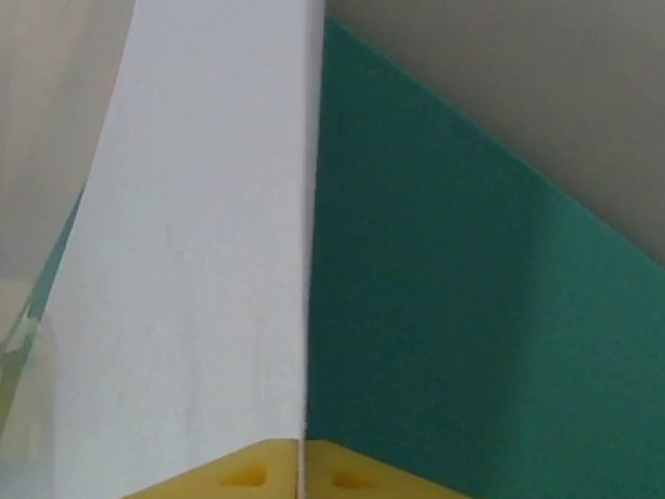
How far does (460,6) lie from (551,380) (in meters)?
0.075

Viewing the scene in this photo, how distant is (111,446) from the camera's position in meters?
0.200

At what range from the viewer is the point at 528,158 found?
0.412 ft

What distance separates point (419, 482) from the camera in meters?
0.079

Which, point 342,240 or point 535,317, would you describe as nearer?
point 535,317

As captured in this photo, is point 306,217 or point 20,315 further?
point 20,315

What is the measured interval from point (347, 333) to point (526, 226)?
1.72 inches

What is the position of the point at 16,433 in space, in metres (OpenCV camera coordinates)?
(-0.112, 0.065, 0.245)

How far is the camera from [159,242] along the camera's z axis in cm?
19.8

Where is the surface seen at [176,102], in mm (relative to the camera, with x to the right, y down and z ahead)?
(-46, -43, 202)

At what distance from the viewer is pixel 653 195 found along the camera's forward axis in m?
0.110

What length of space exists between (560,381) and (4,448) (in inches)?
8.34

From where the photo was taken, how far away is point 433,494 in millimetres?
76

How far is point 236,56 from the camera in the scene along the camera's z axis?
18.5 centimetres

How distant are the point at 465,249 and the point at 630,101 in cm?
3.7

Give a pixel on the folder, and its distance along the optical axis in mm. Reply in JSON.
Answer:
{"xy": [528, 329], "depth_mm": 120}

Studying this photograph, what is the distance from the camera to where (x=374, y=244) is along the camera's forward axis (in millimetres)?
145

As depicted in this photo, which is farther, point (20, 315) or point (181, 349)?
point (20, 315)
